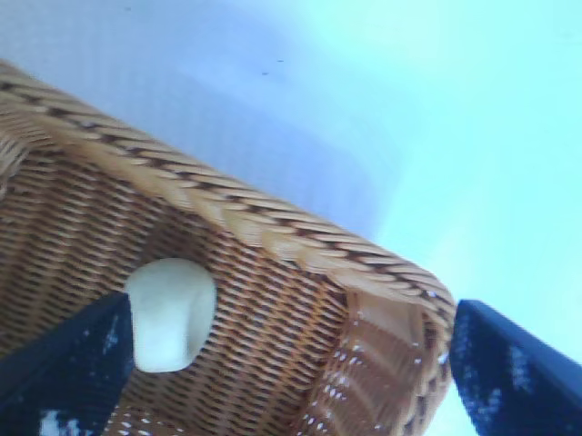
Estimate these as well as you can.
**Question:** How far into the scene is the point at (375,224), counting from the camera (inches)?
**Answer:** Approximately 11.1 in.

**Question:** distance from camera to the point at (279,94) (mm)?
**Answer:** Approximately 276 mm.

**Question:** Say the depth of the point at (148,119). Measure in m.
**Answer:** Approximately 0.274 m.

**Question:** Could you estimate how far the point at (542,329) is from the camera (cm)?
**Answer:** Approximately 28.9 cm.

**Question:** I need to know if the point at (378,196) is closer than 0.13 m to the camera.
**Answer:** No.

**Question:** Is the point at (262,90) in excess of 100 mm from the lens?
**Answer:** Yes.

